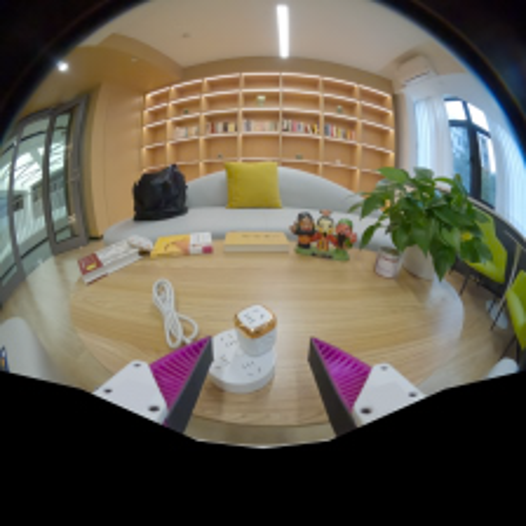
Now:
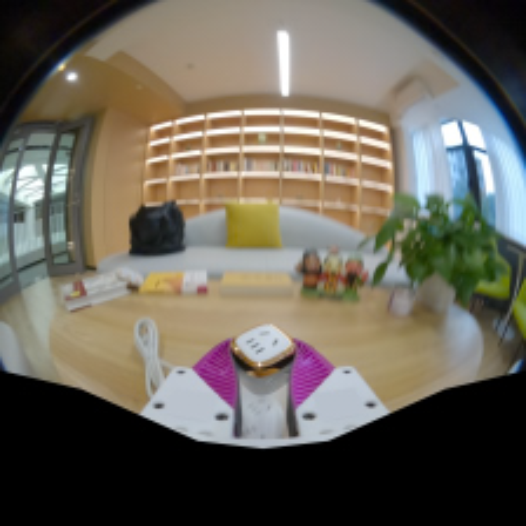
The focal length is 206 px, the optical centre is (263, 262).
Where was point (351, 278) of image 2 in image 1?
[341, 239]
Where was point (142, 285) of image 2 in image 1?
[152, 249]
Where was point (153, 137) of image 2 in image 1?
[150, 104]
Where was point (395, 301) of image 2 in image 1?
[380, 264]
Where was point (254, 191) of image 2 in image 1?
[254, 150]
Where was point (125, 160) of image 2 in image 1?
[122, 130]
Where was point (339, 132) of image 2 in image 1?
[339, 95]
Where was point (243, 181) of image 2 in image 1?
[242, 140]
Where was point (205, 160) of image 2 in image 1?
[203, 122]
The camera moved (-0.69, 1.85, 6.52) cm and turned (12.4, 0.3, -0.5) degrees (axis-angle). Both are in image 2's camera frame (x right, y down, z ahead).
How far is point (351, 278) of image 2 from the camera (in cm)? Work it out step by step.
Same point in image 1: (341, 239)
Lens distortion: too large to triangulate
Depth: about 52.0 cm
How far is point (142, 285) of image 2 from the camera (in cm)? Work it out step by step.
Same point in image 1: (152, 249)
Lens distortion: too large to triangulate
Depth: about 52.3 cm
